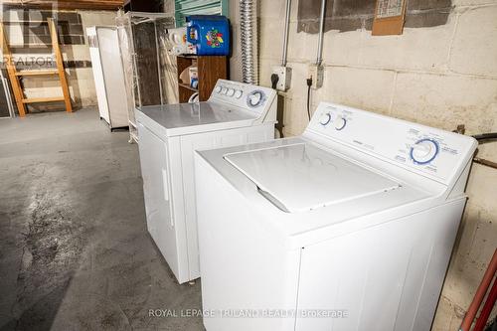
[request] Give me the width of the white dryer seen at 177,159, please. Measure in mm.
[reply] 724 millimetres
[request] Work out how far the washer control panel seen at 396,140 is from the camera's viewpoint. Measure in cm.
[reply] 146.0 centimetres
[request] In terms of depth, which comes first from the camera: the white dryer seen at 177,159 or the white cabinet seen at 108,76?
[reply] the white dryer
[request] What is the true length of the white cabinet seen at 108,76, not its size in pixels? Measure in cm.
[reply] 130.3 centimetres
